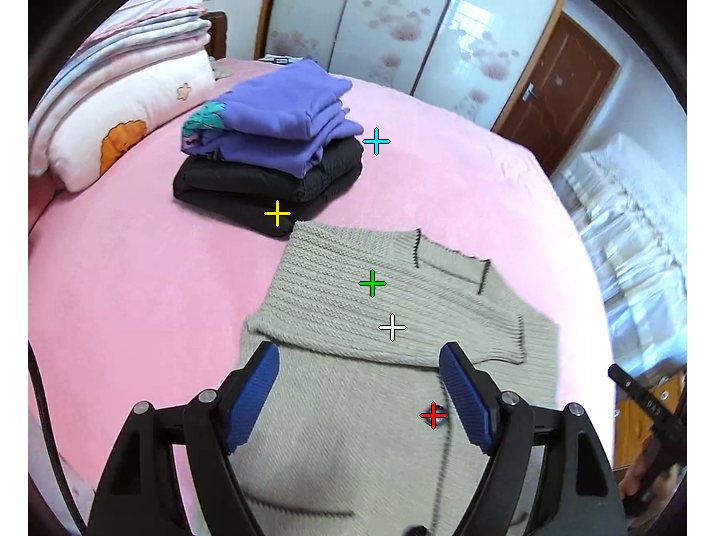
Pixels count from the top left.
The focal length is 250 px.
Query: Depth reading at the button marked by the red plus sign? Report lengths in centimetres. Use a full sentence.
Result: In camera coordinates, the button marked by the red plus sign has a depth of 27.4 centimetres.
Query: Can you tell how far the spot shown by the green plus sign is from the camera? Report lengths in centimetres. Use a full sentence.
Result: Relative to the camera, the spot shown by the green plus sign sits at a depth of 34.6 centimetres.
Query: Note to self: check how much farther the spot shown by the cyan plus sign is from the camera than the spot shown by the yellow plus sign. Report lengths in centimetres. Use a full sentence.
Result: How much farther the spot shown by the cyan plus sign is than the spot shown by the yellow plus sign from the camera: 26.8 centimetres.
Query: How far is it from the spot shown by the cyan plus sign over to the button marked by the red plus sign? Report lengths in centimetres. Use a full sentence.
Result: distance from the spot shown by the cyan plus sign to the button marked by the red plus sign is roughly 64.1 centimetres
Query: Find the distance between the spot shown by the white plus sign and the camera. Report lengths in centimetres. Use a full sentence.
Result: The spot shown by the white plus sign sits 31.9 centimetres from the camera.
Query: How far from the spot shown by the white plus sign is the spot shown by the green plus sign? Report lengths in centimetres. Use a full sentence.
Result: The straight-line distance between the spot shown by the green plus sign and the spot shown by the white plus sign is 6.6 centimetres.
